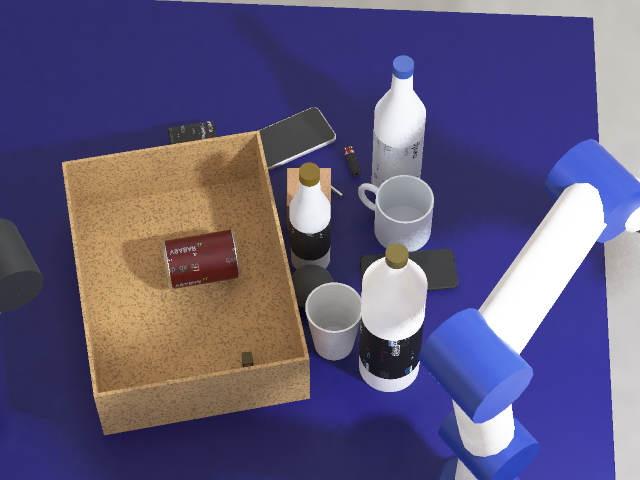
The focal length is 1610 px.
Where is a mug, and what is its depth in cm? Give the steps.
Position in the image: (401, 211)
Opposite edges: (391, 177), (409, 251)
Size in pixels = √((409 - 391)² + (251 - 177)²) = 76 px
True size ≈ 11.6 cm
Depth = focal length · true size / size in pixels = 1610 · 11.6 / 76 = 245.7 cm
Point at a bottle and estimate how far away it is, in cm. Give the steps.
Position in the image: (310, 220)
Opposite edges: (290, 216), (330, 216)
Size in pixels = 330 - 290 = 40 px
True size ≈ 5.8 cm
Depth = focal length · true size / size in pixels = 1610 · 5.8 / 40 = 233.4 cm
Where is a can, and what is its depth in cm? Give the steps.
Position in the image: (201, 259)
Opposite edges: (165, 265), (238, 253)
Size in pixels = √((238 - 165)² + (265 - 253)²) = 74 px
True size ≈ 10.9 cm
Depth = focal length · true size / size in pixels = 1610 · 10.9 / 74 = 237.1 cm
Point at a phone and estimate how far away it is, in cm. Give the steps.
Position in the image: (295, 137)
Opposite edges: (264, 150), (327, 122)
Size in pixels = √((327 - 264)² + (150 - 122)²) = 69 px
True size ≈ 11.3 cm
Depth = focal length · true size / size in pixels = 1610 · 11.3 / 69 = 263.7 cm
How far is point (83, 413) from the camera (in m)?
2.31
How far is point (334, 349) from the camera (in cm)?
231.9
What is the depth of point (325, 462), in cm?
227.1
